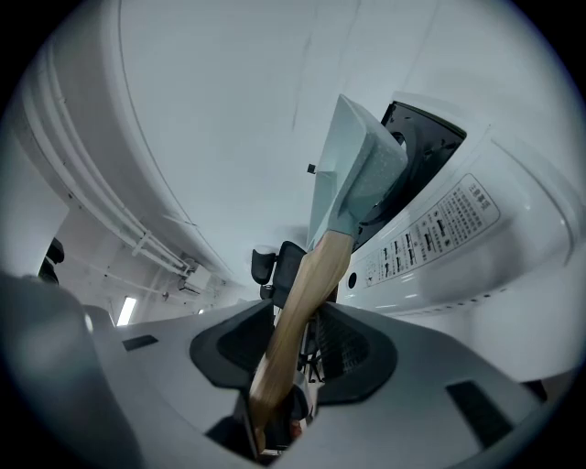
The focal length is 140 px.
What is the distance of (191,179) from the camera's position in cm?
85.0

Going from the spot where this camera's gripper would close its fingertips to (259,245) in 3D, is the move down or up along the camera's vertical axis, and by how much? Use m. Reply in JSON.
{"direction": "down", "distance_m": 0.079}

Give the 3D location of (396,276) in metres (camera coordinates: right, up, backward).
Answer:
(0.087, -0.037, -0.098)

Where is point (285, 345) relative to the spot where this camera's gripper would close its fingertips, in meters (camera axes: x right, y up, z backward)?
(0.000, -0.037, 0.015)

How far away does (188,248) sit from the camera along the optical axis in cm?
270.0

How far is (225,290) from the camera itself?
5221 mm

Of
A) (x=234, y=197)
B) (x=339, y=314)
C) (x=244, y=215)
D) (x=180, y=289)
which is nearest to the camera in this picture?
(x=339, y=314)

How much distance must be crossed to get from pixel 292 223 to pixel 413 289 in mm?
916

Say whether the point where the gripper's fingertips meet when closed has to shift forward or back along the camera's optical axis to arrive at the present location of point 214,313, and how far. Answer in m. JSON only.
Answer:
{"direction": "back", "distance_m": 0.037}

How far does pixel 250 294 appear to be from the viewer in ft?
17.027

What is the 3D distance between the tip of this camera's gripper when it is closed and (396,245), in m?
0.108

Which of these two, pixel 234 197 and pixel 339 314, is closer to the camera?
pixel 339 314

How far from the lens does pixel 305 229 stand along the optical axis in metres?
1.009

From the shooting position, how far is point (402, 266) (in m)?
0.095

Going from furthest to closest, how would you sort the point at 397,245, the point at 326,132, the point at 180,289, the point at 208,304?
the point at 208,304, the point at 180,289, the point at 326,132, the point at 397,245

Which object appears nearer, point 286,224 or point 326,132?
point 326,132

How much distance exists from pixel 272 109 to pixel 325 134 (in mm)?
224

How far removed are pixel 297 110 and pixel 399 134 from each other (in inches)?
16.41

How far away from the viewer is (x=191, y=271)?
307.1cm

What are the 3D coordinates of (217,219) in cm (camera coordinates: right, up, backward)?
(-75.1, 13.2, -123.9)

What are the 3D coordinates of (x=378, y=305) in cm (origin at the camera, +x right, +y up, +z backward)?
(8.6, -7.4, -11.8)

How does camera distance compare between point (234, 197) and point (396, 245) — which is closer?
point (396, 245)

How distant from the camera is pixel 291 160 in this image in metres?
0.585

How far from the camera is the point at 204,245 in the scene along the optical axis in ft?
6.906

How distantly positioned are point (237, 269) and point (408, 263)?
3114 mm

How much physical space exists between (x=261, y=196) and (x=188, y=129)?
1.910 ft

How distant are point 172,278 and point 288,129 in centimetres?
421.1
